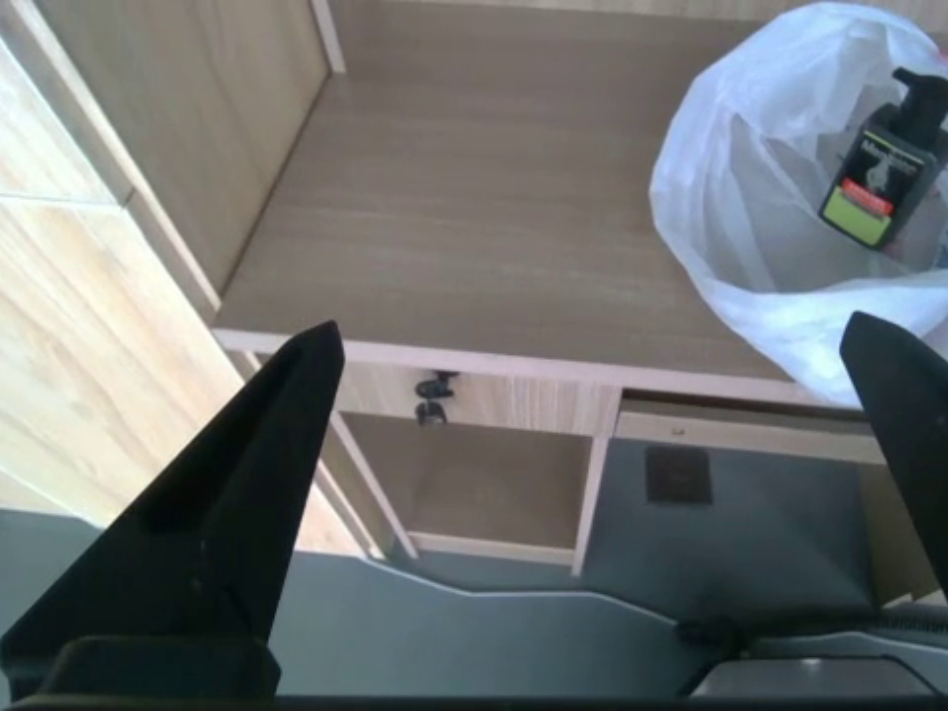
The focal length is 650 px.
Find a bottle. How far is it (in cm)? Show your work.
Pixel: (899, 155)
Endpoints: (851, 238), (943, 79)
Span in pixels = sqrt((943 - 851)^2 + (238 - 79)^2) = 184 px
Real span: about 12.6 cm
Distance = focal length * real span / span in pixels = 650 * 12.6 / 184 = 44.5 cm
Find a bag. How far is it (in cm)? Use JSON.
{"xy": [777, 107], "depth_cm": 55.1}
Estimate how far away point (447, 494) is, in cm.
100.9
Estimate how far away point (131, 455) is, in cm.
75.8
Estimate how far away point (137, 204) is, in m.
0.392
